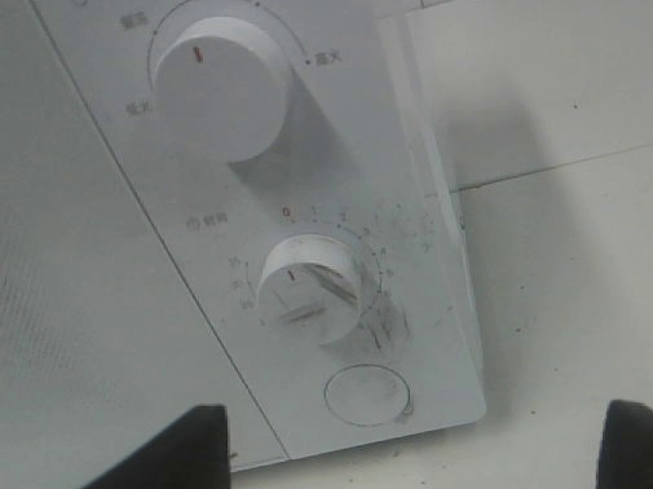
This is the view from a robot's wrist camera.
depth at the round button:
272 millimetres.
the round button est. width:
35 millimetres.
